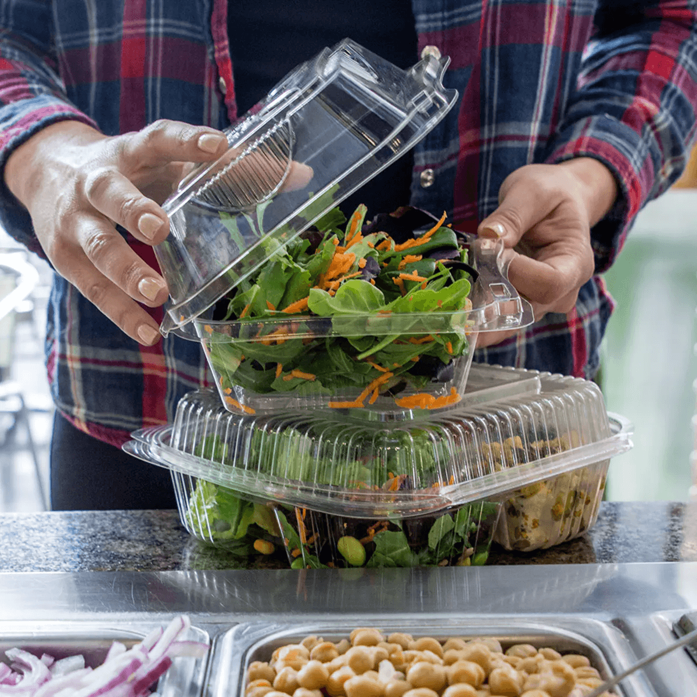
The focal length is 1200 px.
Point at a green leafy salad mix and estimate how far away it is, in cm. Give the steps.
Pixel: (349, 314)
Opposite edges: (207, 354), (474, 276)
Apparent size = sqrt((474 - 207)^2 + (354 - 276)^2) = 278 px
True size ≈ 13.4 cm
Depth = focal length * true size / apparent size = 1200 * 13.4 / 278 = 57.8 cm
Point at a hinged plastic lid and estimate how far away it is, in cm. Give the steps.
Pixel: (392, 449)
Opposite edges: (131, 453), (629, 432)
Apparent size = sqrt((629 - 131)^2 + (453 - 432)^2) = 498 px
True size ≈ 25.1 cm
Depth = focal length * true size / apparent size = 1200 * 25.1 / 498 = 60.5 cm
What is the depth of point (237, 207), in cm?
56.3
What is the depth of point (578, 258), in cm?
68.0
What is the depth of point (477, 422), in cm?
60.8
